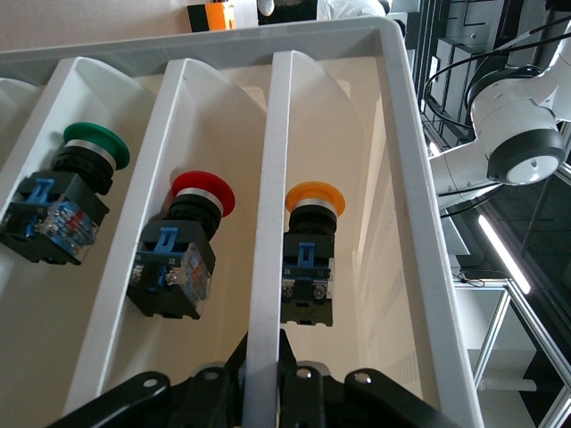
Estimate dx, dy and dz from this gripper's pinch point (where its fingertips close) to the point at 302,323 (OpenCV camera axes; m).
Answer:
(0.018, -0.007, 0.018)

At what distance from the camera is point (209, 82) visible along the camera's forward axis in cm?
22.6

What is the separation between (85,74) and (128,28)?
0.256m

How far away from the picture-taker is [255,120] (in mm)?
247

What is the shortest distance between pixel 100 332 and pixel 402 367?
0.421 feet

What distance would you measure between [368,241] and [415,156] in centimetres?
15.0

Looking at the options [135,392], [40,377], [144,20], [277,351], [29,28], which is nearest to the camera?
[135,392]

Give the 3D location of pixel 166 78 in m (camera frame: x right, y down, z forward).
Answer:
(-0.072, -0.083, 0.204)

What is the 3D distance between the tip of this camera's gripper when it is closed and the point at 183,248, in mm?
63

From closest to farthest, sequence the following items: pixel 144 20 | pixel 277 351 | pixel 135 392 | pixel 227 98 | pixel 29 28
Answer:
pixel 135 392
pixel 277 351
pixel 227 98
pixel 29 28
pixel 144 20

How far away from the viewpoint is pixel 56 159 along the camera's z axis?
0.624 ft

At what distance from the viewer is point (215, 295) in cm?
22.2

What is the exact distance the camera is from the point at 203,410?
9.2cm

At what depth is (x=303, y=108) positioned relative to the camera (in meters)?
0.230

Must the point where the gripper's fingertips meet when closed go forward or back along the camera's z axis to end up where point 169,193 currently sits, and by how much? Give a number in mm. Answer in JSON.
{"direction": "forward", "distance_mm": 29}

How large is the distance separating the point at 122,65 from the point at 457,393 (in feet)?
0.829

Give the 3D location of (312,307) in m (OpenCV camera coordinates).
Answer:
(0.012, 0.044, 0.169)

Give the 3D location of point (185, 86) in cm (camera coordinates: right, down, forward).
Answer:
(-6.4, -8.2, 21.3)

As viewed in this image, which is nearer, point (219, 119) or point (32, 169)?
point (32, 169)

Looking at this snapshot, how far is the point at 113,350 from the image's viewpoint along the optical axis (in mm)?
138

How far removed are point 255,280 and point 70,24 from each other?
1.124 ft

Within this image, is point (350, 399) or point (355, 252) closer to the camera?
point (350, 399)

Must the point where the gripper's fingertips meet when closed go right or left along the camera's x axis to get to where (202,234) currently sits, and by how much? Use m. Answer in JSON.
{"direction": "left", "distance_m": 0.033}

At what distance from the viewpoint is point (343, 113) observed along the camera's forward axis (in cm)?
23.6

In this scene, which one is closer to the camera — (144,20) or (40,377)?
(40,377)

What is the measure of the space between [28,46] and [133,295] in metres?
0.260

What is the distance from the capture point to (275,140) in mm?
173
